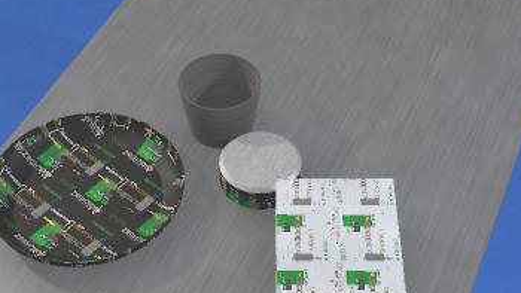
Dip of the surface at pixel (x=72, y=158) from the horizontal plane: 0°
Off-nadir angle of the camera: 43°
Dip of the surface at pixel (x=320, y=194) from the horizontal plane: 0°
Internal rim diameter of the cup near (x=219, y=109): 8.3 centimeters
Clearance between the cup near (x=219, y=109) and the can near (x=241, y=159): 1.0 centimeters
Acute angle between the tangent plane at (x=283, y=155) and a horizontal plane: 0°
